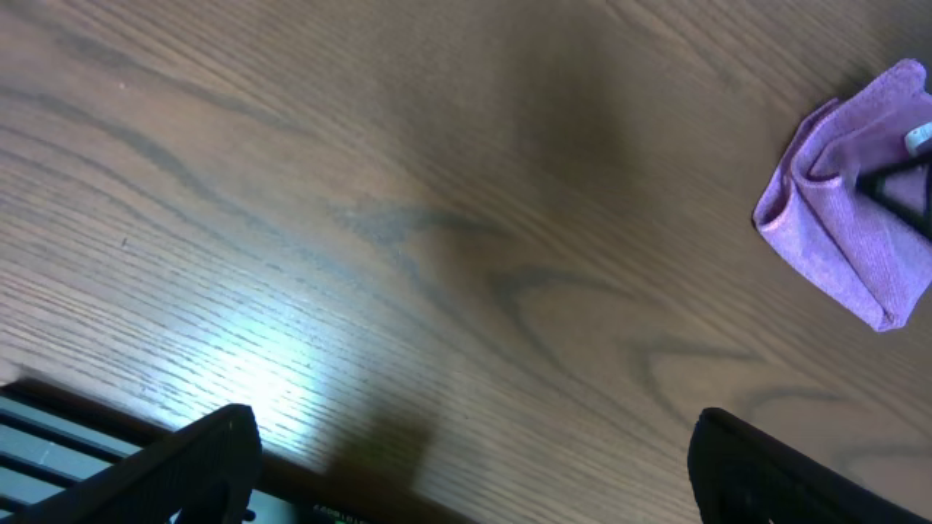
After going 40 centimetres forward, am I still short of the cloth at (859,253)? no
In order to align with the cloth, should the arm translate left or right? right
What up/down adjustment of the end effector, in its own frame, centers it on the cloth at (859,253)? 7.8 centimetres down
